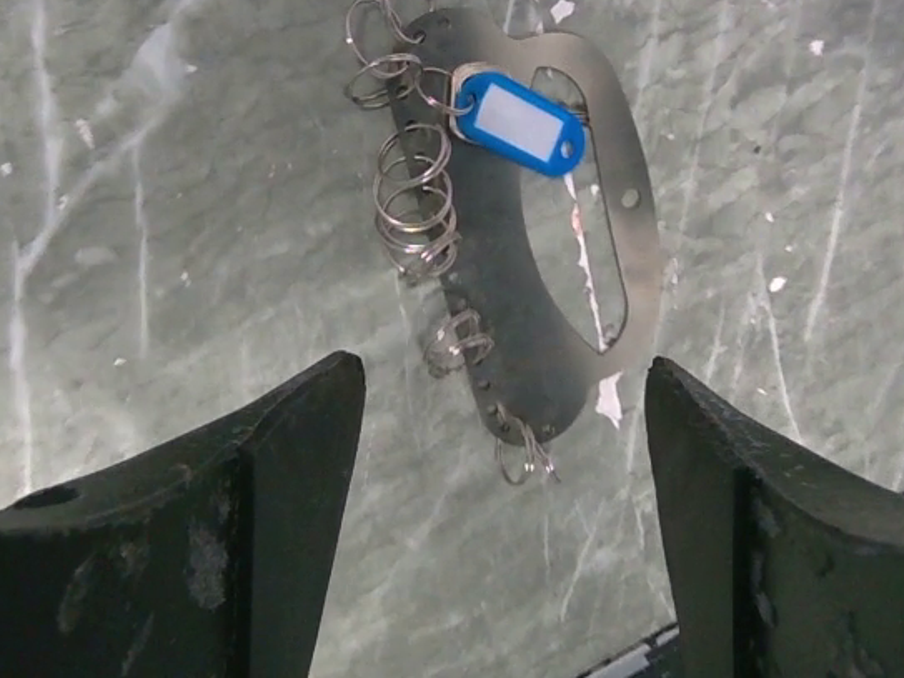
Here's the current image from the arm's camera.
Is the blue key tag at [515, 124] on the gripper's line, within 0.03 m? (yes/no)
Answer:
Yes
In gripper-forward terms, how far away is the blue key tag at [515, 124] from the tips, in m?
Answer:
0.101
